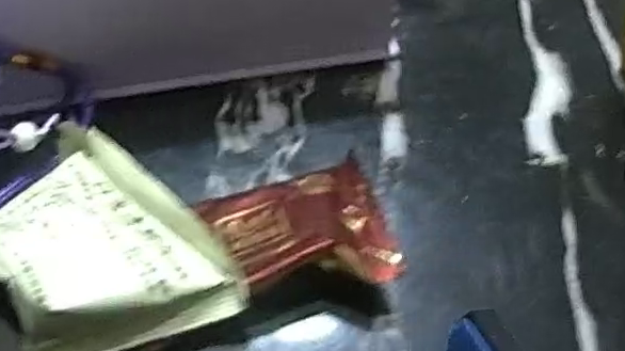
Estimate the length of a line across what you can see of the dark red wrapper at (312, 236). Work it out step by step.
Physical size ~ 3.8 cm
Endpoints: (234, 260), (384, 215)
Apparent size = sqrt((384 - 234)**2 + (260 - 215)**2) = 157 px
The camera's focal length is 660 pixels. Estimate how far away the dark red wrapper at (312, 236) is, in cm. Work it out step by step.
Depth = focal length * physical size / apparent size = 660 * 3.8 / 157 = 16.0 cm
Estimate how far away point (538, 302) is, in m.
0.151
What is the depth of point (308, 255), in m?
0.151
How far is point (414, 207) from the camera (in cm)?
17.4
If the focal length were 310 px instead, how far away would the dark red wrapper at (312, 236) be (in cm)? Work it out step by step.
Depth = focal length * physical size / apparent size = 310 * 3.8 / 157 = 7.5 cm
